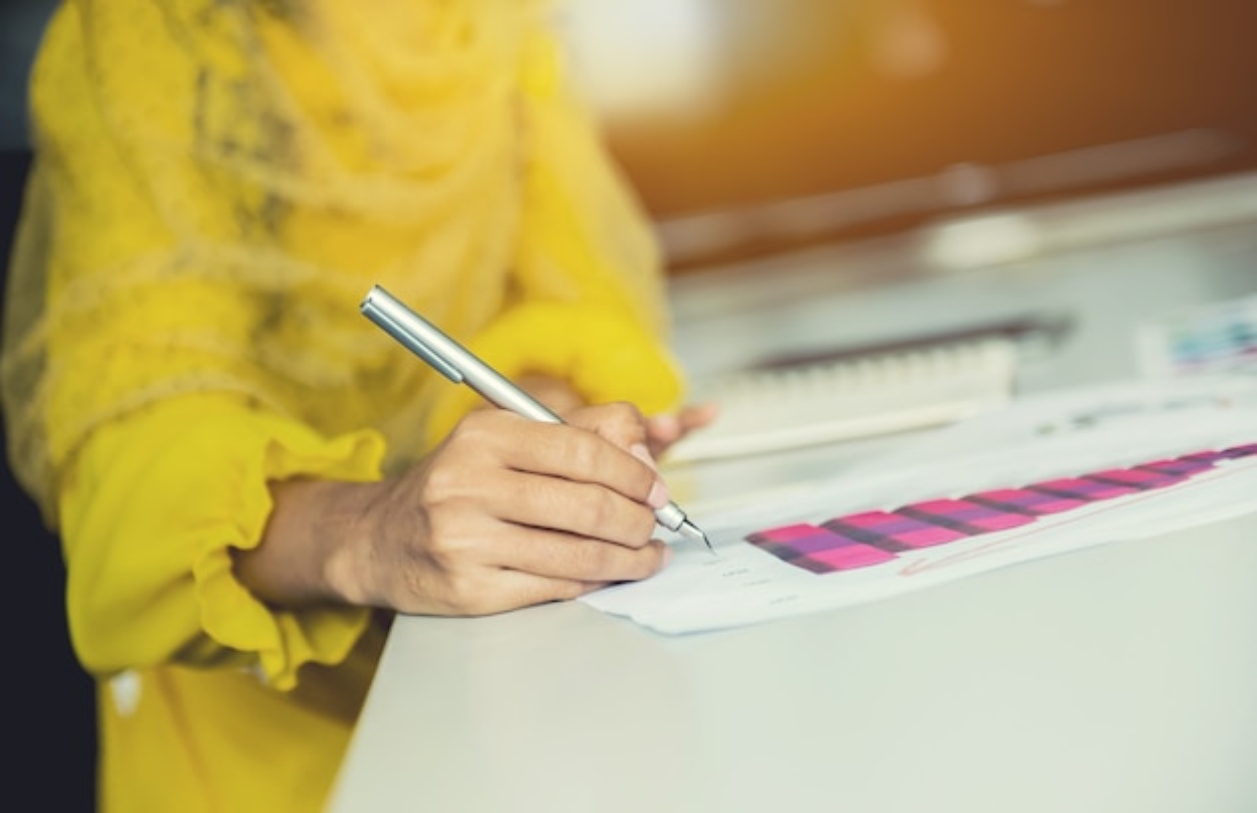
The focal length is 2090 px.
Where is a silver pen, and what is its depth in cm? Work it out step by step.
Position in the image: (482, 378)
Opposite edges: (366, 298), (707, 543)
Apparent size = √((707 - 366)² + (543 - 298)²) = 420 px
Actual size ≈ 12.8 cm
Distance from the camera = focal length · actual size / apparent size = 2090 · 12.8 / 420 = 63.7 cm
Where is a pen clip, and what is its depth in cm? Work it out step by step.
Position in the image: (410, 342)
Opposite edges: (362, 304), (460, 380)
Apparent size = √((460 - 362)² + (380 - 304)²) = 124 px
Actual size ≈ 3.8 cm
Distance from the camera = focal length · actual size / apparent size = 2090 · 3.8 / 124 = 64.0 cm
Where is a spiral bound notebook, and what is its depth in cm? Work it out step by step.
Position in the image: (852, 396)
Opposite edges: (667, 456), (1013, 368)
Apparent size = √((1013 - 667)² + (456 - 368)²) = 357 px
Actual size ≈ 16.7 cm
Distance from the camera = focal length · actual size / apparent size = 2090 · 16.7 / 357 = 97.8 cm
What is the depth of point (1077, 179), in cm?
134.2
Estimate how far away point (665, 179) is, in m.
1.351
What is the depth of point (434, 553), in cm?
61.6
